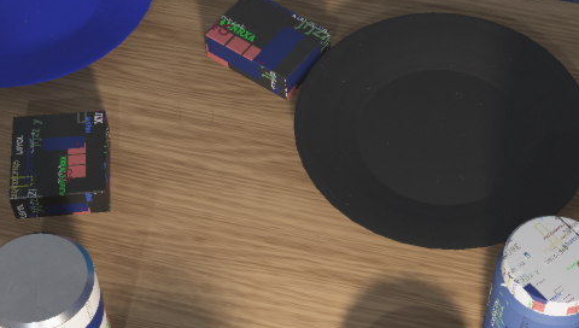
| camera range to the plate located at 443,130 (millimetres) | 996 |
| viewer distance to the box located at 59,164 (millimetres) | 954 |
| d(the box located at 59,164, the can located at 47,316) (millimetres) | 197 |
